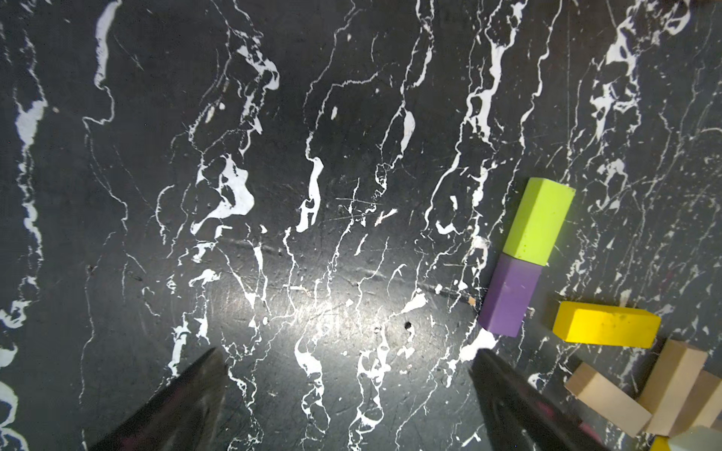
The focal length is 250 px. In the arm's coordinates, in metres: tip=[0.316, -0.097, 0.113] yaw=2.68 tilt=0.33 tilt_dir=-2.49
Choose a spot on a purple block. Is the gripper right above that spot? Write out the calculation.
Purple block: at (509, 296)
Spot straight below the gripper: (333, 266)
Error right in the image ~ 0.139 m
Error up in the image ~ -0.024 m
Image right, in the arm's axes = (cos(yaw), sin(yaw)) = (cos(2.68), sin(2.68)) = (-0.895, 0.445)
Image up, in the arm's axes = (-sin(yaw), cos(yaw)) = (-0.445, -0.895)
Move = error right * image right + error up * image up = 0.139 * (-0.895, 0.445) + (-0.024) * (-0.445, -0.895) = (-0.114, 0.083) m
Goal = tip + move = (0.316, -0.097) + (-0.114, 0.083) = (0.202, -0.014) m
Distance to move = sqrt((-0.114)**2 + 0.083**2) = 0.141 m
Lined up (within 0.02 m)? 0.141 >= 0.02, so no
